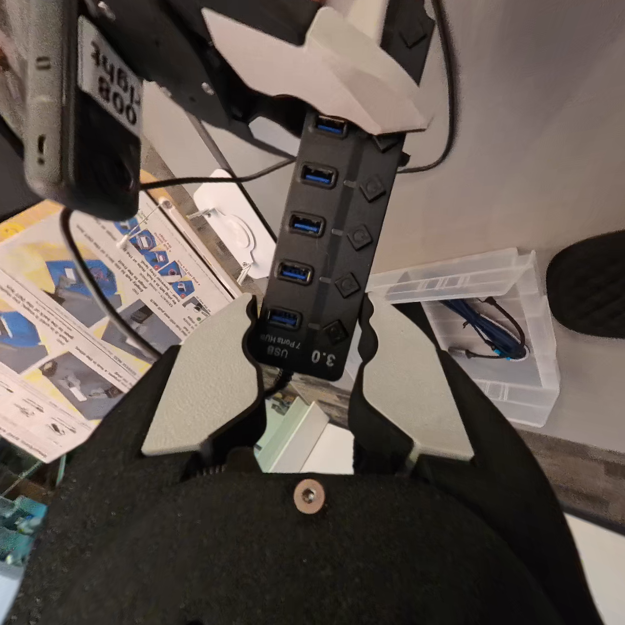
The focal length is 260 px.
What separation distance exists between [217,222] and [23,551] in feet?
12.474

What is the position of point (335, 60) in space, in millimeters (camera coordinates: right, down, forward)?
(8, -88, 91)

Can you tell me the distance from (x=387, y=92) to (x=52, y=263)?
45.6cm

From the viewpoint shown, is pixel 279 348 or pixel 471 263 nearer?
pixel 279 348

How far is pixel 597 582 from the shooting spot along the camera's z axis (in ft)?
5.202

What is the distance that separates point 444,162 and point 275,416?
175.12 inches

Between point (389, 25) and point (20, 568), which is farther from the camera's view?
point (20, 568)

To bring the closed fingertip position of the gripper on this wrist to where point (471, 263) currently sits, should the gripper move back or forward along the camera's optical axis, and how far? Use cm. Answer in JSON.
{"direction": "forward", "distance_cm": 17.5}

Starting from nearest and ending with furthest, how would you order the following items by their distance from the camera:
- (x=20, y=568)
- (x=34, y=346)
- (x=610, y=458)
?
(x=34, y=346), (x=610, y=458), (x=20, y=568)

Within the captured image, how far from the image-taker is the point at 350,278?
0.390ft

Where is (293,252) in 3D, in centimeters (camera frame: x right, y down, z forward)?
(-0.9, -2.8, 12.1)

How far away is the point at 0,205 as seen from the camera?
0.656 m

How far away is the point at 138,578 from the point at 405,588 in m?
0.040

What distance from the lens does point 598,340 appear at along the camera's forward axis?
1.039ft

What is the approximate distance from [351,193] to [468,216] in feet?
0.843

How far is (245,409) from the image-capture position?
0.069 meters

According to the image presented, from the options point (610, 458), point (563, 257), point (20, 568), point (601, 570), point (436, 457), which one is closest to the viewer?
point (436, 457)

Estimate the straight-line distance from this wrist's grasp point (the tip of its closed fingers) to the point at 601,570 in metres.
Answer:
2.800

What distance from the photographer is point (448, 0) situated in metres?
0.208

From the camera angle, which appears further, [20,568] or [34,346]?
[20,568]

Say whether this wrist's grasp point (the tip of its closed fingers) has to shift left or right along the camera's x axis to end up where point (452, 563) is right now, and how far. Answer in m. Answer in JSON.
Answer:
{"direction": "right", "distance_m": 0.023}

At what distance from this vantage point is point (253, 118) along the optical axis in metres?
0.142

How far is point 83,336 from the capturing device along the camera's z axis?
0.385 meters

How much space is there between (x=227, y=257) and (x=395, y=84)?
3.832ft

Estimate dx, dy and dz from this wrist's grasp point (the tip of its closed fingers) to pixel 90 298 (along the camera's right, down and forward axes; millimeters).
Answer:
(-319, -12, 234)

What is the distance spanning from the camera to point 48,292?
358 millimetres

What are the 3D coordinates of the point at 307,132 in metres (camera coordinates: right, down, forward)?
(-0.002, -0.081, 0.118)
